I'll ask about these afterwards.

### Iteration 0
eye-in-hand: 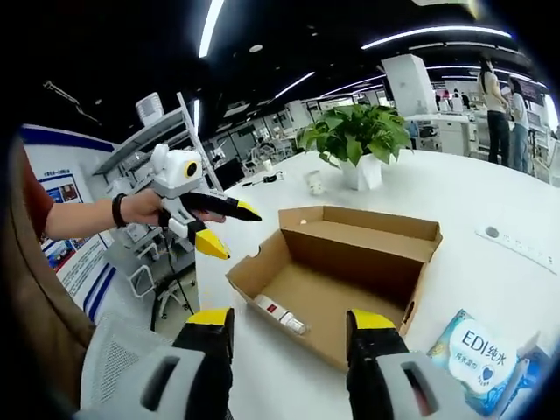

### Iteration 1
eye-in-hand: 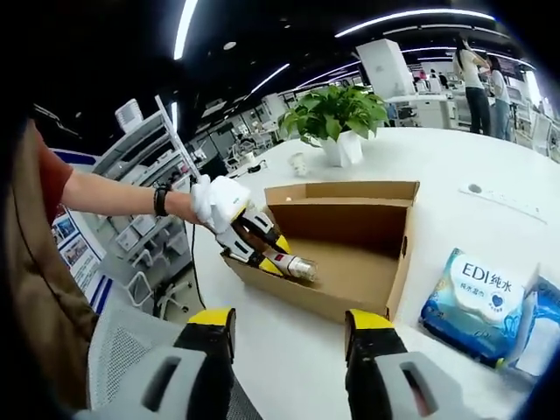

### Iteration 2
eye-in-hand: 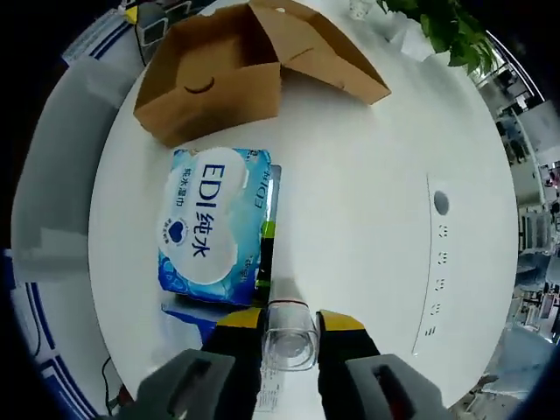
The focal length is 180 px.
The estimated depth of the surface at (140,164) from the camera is nineteen centimetres.
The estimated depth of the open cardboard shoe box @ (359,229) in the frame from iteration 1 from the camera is thirty centimetres.
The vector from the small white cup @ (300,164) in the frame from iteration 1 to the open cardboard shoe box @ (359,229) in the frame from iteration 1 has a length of forty-eight centimetres.
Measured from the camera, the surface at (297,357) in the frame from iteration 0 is twenty-two centimetres away.
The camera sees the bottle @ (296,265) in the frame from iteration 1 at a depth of twenty-nine centimetres.
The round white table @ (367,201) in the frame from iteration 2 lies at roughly twenty-one centimetres from the camera.
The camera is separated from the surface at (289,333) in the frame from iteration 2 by eight centimetres.
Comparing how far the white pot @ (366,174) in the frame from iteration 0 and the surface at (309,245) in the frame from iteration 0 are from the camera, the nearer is the surface at (309,245) in the frame from iteration 0.
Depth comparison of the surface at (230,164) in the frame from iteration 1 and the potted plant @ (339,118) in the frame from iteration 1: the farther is the surface at (230,164) in the frame from iteration 1.
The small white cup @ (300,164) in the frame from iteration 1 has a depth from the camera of seventy centimetres.
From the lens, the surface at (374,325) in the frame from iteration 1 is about seven centimetres away.
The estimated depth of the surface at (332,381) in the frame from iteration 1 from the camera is sixteen centimetres.
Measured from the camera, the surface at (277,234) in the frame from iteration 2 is twenty centimetres away.
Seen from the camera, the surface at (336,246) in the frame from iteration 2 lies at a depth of twenty centimetres.
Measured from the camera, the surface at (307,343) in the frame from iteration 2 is eight centimetres away.
